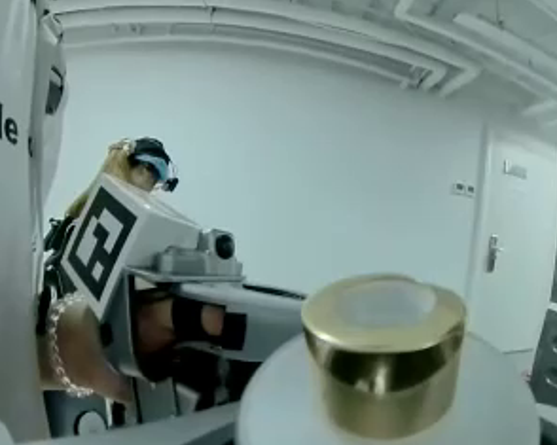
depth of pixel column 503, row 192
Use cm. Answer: 187.6
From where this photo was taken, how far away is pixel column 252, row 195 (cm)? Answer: 189.7
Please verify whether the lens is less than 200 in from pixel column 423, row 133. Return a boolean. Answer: true
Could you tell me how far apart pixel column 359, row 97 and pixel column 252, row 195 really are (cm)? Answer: 97.5
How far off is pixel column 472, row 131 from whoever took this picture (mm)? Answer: 1893
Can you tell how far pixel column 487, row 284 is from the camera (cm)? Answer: 185.7
